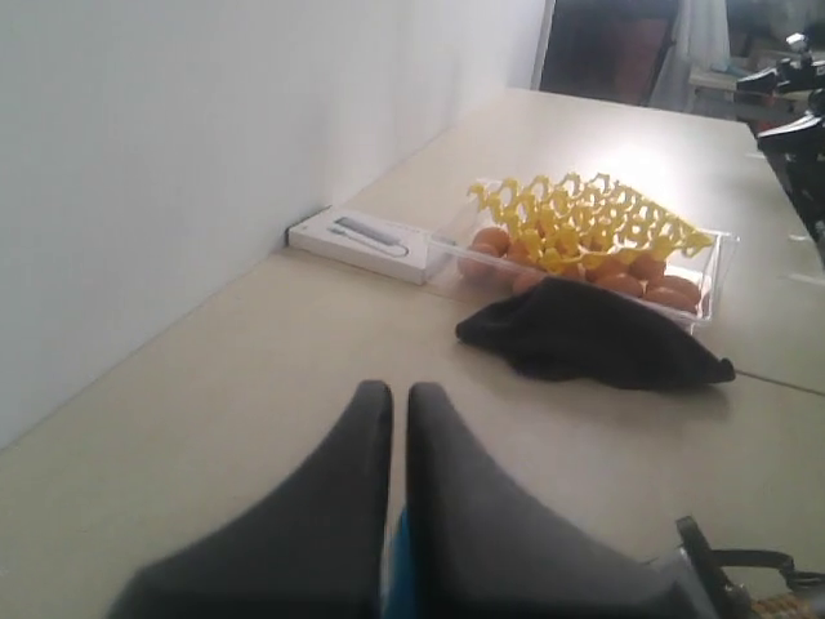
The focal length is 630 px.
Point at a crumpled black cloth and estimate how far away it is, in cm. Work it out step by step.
Pixel: (587, 338)
Edges: (478, 312), (734, 370)
Size in the image = sqrt((734 - 478)^2 + (370 - 312)^2) = 262 px
Actual size ≈ 25.7 cm
Distance from the camera = focal length * actual size / size in the image = 630 * 25.7 / 262 = 61.8 cm
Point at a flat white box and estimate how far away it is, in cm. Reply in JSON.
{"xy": [362, 240], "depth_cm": 79.8}
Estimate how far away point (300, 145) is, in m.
0.768
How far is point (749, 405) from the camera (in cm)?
59.3
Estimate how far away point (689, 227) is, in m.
0.831
